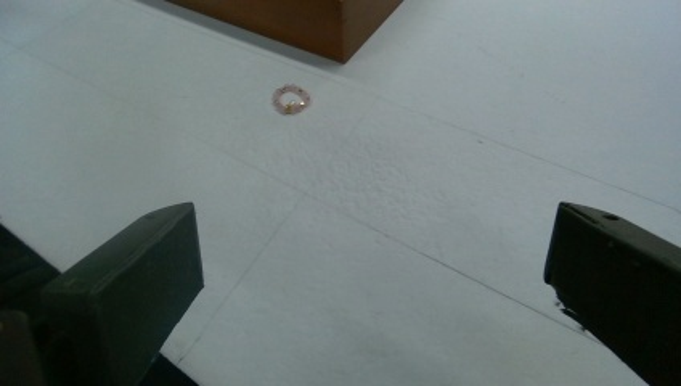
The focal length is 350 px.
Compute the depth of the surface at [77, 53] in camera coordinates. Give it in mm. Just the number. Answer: 294
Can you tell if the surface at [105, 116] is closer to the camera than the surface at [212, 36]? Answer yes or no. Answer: Yes
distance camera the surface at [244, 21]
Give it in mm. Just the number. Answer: 291
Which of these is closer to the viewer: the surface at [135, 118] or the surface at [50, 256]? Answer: surface at [50, 256]
